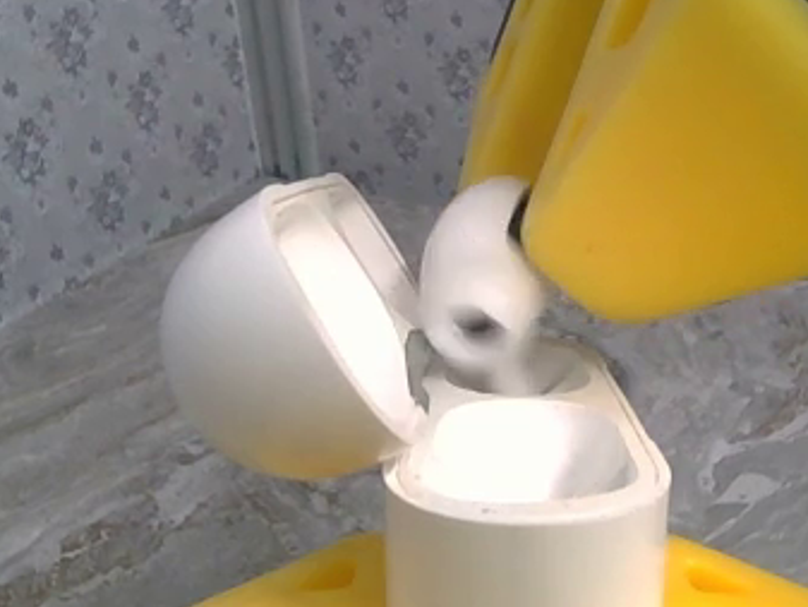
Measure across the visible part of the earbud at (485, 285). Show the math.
Physical span ≈ 1.3 cm
Edge pixels: (420, 285), (543, 285)
Span in the image = 543 − 420 = 123 px
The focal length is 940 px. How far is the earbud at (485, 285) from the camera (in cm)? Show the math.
Distance = focal length × physical span / span in the image = 940 × 1.3 / 123 = 9.9 cm
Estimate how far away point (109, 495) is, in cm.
49.5
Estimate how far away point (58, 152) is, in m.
0.698
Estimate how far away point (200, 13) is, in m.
0.803
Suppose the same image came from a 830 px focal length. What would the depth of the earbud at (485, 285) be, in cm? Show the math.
Distance = focal length × physical span / span in the image = 830 × 1.3 / 123 = 8.8 cm
